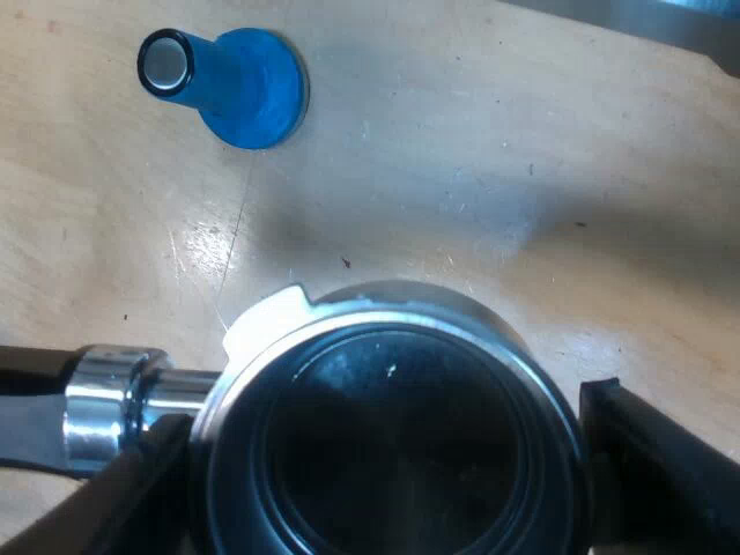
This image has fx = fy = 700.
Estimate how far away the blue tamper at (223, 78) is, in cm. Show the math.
Real size ~ 4.3 cm
Edges: (223, 35), (223, 139)
Size in pixels = 139 - 35 = 104 px
Depth = focal length * real size / size in pixels = 700 * 4.3 / 104 = 28.9 cm
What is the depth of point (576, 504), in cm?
10.2
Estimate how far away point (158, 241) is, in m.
0.343
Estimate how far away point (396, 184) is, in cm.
30.2
